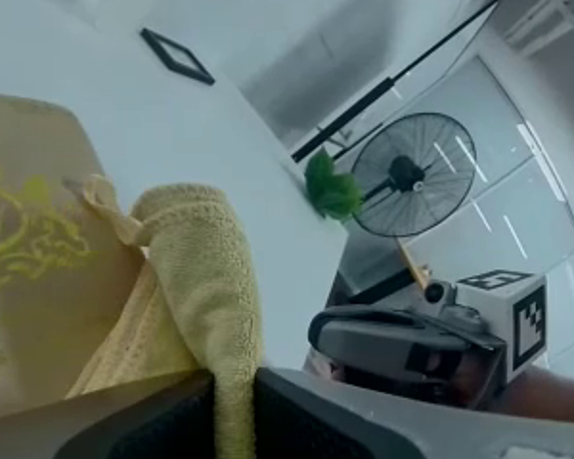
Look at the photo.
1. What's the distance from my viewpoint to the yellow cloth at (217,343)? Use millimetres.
100 mm
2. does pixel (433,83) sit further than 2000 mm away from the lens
yes
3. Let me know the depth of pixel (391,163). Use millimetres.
1748 mm
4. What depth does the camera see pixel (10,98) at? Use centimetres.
10.6 cm
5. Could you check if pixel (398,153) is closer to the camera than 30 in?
no
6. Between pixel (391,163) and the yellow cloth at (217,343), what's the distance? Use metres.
1.834 m
